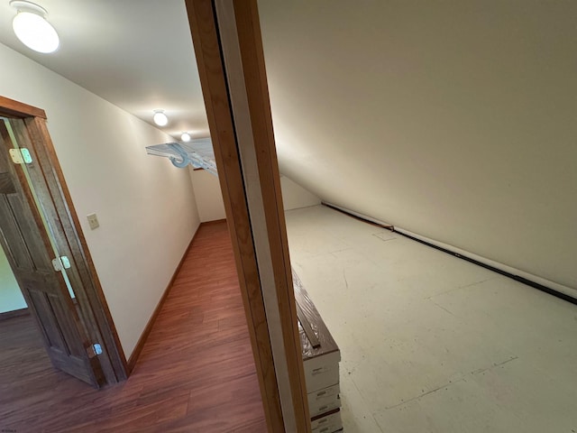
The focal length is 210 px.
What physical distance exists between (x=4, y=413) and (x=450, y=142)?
325 centimetres

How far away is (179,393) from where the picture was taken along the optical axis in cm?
148

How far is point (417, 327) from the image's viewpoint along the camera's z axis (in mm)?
1705

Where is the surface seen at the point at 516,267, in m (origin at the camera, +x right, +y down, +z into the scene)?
(2.25, 0.50, 2.12)

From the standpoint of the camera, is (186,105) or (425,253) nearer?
(186,105)

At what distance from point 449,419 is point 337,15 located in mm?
1943

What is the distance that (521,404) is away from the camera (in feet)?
3.75

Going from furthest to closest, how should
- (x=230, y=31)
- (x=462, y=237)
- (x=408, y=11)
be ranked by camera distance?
1. (x=462, y=237)
2. (x=408, y=11)
3. (x=230, y=31)

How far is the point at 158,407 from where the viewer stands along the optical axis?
140cm

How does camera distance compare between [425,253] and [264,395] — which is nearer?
[264,395]

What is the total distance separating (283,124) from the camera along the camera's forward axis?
2.27m

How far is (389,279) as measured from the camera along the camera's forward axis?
2395mm

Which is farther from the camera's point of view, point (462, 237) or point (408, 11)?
point (462, 237)

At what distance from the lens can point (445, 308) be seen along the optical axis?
1.87 metres

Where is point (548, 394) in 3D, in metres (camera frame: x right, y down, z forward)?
(1.42, 0.97, 1.17)

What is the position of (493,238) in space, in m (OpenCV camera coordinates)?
(1.79, 0.19, 1.87)

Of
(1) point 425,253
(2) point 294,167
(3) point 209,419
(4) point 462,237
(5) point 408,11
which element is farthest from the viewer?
(2) point 294,167

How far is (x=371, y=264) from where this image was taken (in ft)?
9.00

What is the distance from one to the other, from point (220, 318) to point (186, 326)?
33 cm

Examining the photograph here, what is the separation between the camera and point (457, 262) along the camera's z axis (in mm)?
2582

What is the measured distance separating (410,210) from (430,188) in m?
0.78

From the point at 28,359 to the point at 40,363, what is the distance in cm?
17

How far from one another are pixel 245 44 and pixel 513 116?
1058 mm
